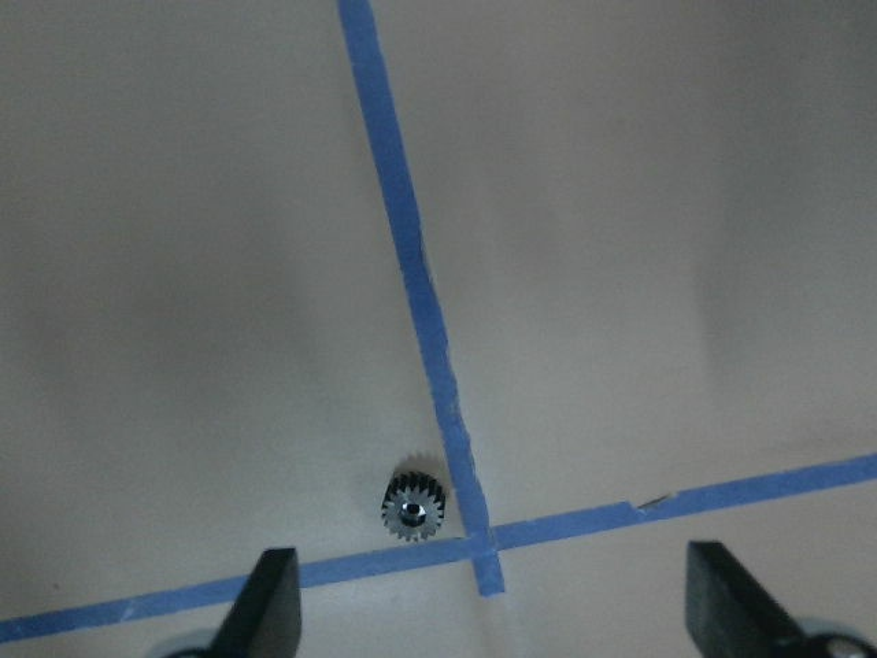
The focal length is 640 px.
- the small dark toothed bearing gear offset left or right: 22 mm to the left.
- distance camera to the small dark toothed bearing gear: 224 mm.
